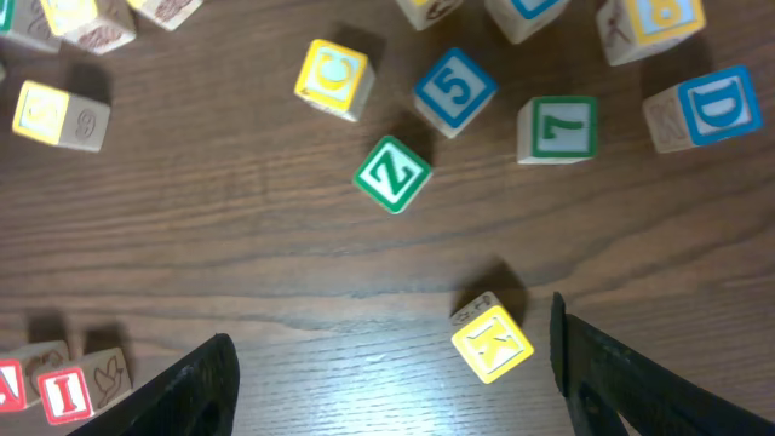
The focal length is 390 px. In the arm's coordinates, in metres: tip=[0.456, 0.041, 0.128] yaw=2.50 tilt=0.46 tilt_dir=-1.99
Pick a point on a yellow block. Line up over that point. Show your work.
Yellow block: at (491, 343)
Going straight down, the gripper lands at: (409, 280)
Offset right in the image ≈ 0.042 m
Offset up in the image ≈ -0.026 m
Image right, in the arm's axes = (cos(yaw), sin(yaw)) = (cos(2.50), sin(2.50)) = (-0.801, 0.598)
Image up, in the arm's axes = (-sin(yaw), cos(yaw)) = (-0.598, -0.801)
Move = offset right × image right + offset up × image up = 0.042 × (-0.801, 0.598) + (-0.026) × (-0.598, -0.801) = (-0.018, 0.046) m
Target = tip + move = (0.456, 0.041) + (-0.018, 0.046) = (0.438, 0.087) m
Length of the move = √((-0.018)² + 0.046²) = 0.049 m
Lined up to begin with (within 0.02 m)? 0.049 ≥ 0.02, so no
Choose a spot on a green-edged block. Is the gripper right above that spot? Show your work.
Green-edged block: at (391, 177)
Going straight down, the gripper lands at: (409, 280)
Offset right in the image ≈ -0.007 m
Offset up in the image ≈ 0.057 m
Image right, in the arm's axes = (cos(yaw), sin(yaw)) = (cos(2.50), sin(2.50)) = (-0.801, 0.598)
Image up, in the arm's axes = (-sin(yaw), cos(yaw)) = (-0.598, -0.801)
Move = offset right × image right + offset up × image up = -0.007 × (-0.801, 0.598) + 0.057 × (-0.598, -0.801) = (-0.028, -0.050) m
Target = tip + move = (0.456, 0.041) + (-0.028, -0.050) = (0.428, -0.009) m
Length of the move = √((-0.028)² + (-0.050)²) = 0.057 m
Lined up (within 0.02 m)? 0.057 ≥ 0.02, so no
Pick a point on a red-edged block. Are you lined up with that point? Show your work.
Red-edged block: at (63, 383)
Going straight down, the gripper lands at: (409, 280)
Offset right in the image ≈ -0.197 m
Offset up in the image ≈ -0.059 m
Image right, in the arm's axes = (cos(yaw), sin(yaw)) = (cos(2.50), sin(2.50)) = (-0.801, 0.598)
Image up, in the arm's axes = (-sin(yaw), cos(yaw)) = (-0.598, -0.801)
Move = offset right × image right + offset up × image up = -0.197 × (-0.801, 0.598) + (-0.059) × (-0.598, -0.801) = (0.193, -0.071) m
Target = tip + move = (0.456, 0.041) + (0.193, -0.071) = (0.649, -0.030) m
Length of the move = √(0.193² + (-0.071)²) = 0.206 m
Lined up (within 0.02 m)? 0.206 ≥ 0.02, so no
